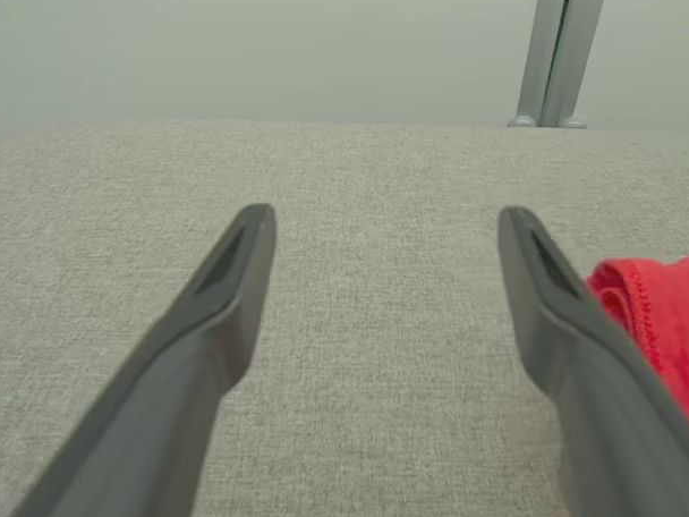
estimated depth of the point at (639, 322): 16.8 centimetres
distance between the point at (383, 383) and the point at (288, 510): 5.6 centimetres
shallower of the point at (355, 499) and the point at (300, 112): the point at (355, 499)
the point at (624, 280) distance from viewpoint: 17.7 centimetres
